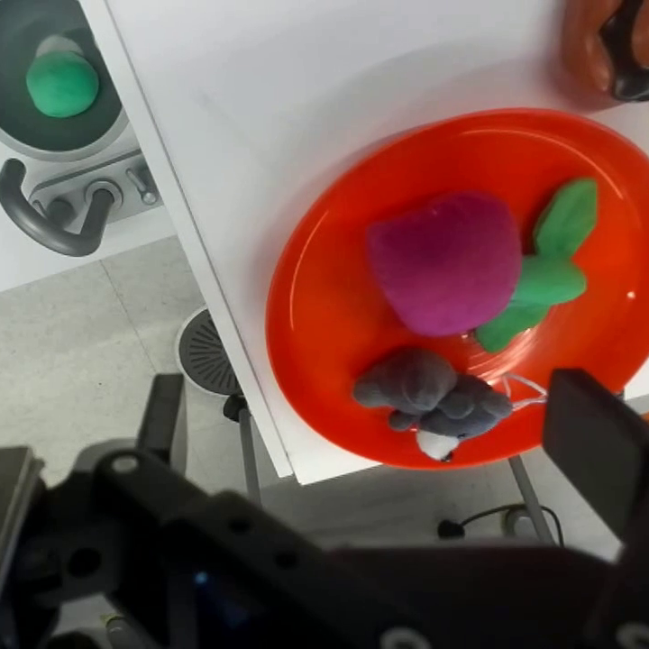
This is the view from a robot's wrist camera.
Query: Which one is farther, camera-wise: the magenta ball at [449, 261] or the orange plate at [627, 269]? Answer in a sentence.
Result: The orange plate is farther.
Query: Say the depth of the green plush toy at [63, 83]. No need to be exact. Tell me briefly.
Result: Around 57 cm.
Query: Which object lies further away from the lens, the grey plush at [411, 387] or the grey round sink at [3, 86]? Tell me briefly.
Result: Probably the grey round sink.
Query: width of the green plush toy at [63, 83]? No need to be exact. Tell me briefly.
Result: 6 cm
